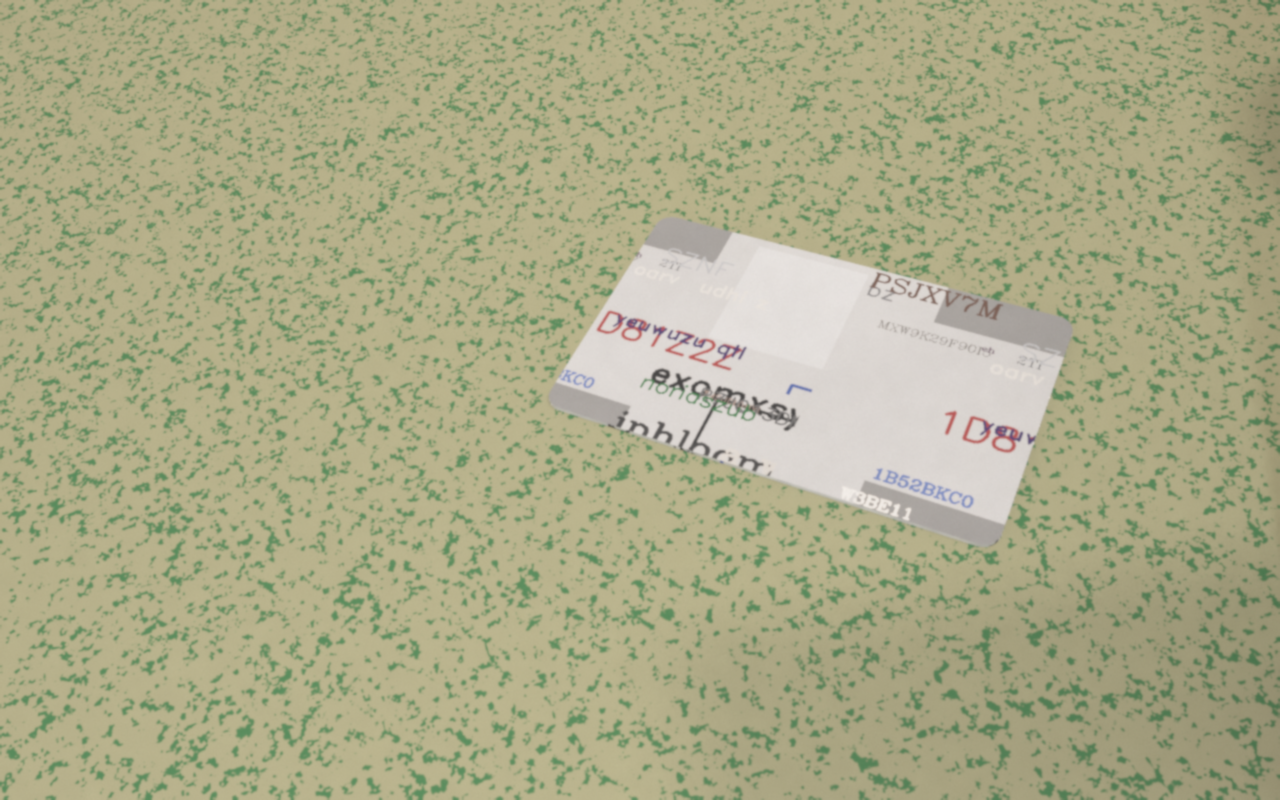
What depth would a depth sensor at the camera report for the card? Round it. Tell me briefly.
24 cm, roughly.
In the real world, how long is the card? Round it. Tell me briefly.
Around 9 cm, longest side.
